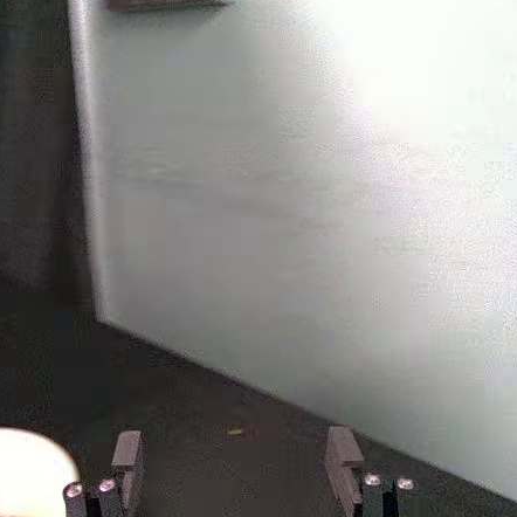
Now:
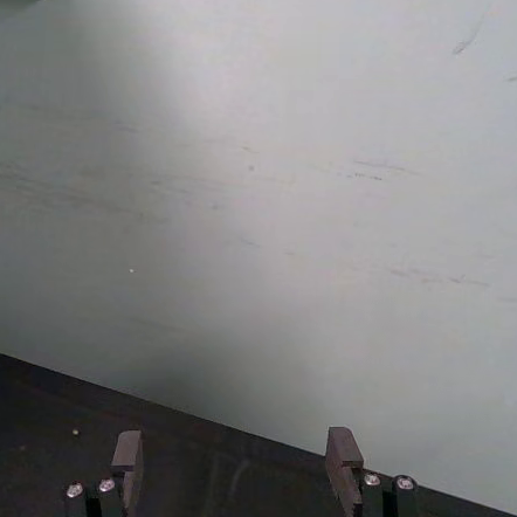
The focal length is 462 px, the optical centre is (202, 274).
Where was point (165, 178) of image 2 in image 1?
[330, 183]
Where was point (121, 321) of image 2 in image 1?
[279, 324]
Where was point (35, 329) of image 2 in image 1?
[199, 326]
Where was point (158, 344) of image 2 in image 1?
[316, 351]
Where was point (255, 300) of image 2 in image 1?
[425, 313]
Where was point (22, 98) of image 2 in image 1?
[195, 111]
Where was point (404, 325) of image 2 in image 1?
out of view
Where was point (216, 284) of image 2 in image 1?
[381, 294]
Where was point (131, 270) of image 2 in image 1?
[291, 275]
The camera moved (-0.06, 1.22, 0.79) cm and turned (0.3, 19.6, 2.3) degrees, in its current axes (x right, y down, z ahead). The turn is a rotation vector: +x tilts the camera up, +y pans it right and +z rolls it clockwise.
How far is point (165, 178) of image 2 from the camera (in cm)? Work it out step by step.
In image 1: (330, 183)
Lens distortion: small
Without the rotation = (330, 183) rotated by (-0.3, -19.6, -2.3) degrees = (165, 187)
Shift in y = 187 - 178 = 9 px, too small to triangulate
Depth by eye ≈ 74.7 cm
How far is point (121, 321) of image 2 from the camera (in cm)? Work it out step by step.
In image 1: (279, 324)
Lens distortion: small
Without the rotation = (279, 324) rotated by (-0.3, -19.6, -2.3) degrees = (121, 327)
Shift in y = 327 - 321 = 6 px, too small to triangulate
Depth by eye ≈ 83.9 cm
